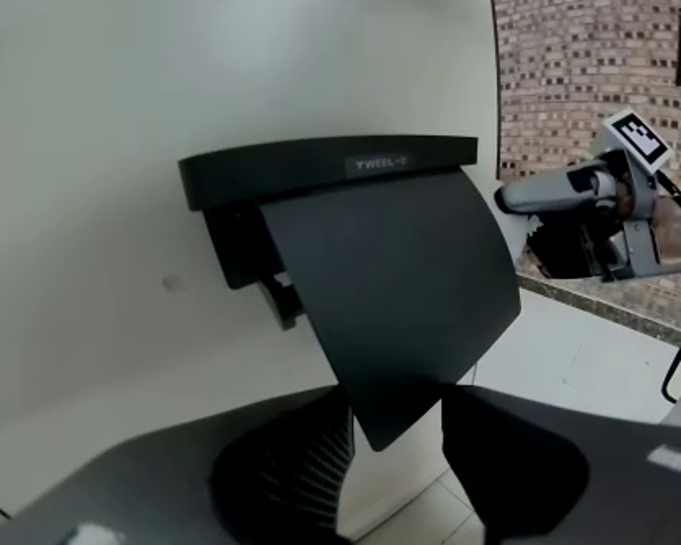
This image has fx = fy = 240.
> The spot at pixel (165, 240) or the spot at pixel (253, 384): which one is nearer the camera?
spot at pixel (165, 240)
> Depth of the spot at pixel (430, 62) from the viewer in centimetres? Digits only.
21.5
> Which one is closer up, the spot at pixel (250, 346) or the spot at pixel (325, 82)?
spot at pixel (325, 82)
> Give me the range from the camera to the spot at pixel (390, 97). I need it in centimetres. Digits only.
21.4
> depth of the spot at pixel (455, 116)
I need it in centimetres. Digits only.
25.5
